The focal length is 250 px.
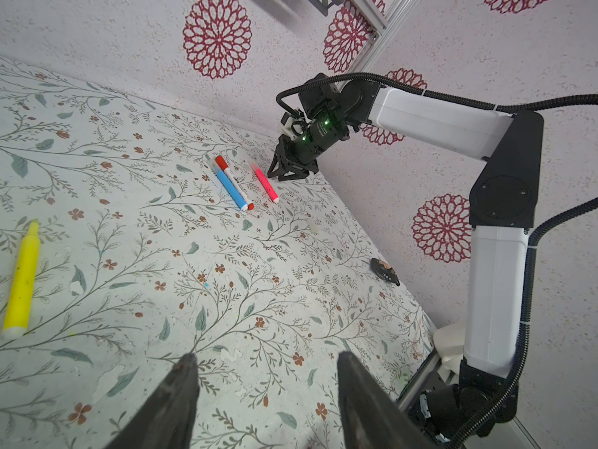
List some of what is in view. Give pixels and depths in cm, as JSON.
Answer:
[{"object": "yellow pen", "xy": [21, 280], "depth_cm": 20.8}, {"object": "blue pen", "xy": [231, 190], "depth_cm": 50.4}]

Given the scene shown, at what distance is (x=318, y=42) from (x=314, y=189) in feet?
1.298

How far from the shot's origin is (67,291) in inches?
9.32

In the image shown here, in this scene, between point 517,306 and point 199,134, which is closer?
point 517,306

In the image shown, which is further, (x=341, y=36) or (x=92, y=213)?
(x=341, y=36)

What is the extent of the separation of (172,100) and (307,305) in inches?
22.31

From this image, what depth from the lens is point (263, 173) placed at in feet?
2.128

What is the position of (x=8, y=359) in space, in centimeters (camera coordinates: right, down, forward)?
(-24.5, 10.7, 18.4)

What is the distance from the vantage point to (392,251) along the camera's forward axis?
81.3 centimetres

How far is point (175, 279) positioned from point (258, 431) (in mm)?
195

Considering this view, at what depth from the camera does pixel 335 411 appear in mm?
355

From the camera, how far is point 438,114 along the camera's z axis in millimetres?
388

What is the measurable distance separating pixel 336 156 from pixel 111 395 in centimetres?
86.9

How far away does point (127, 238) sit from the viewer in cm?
31.2

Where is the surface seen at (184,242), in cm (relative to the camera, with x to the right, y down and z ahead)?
(-17.7, 2.5, 36.5)

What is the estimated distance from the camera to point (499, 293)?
347 millimetres

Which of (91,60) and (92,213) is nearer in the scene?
(92,213)

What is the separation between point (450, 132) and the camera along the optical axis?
38.5 centimetres
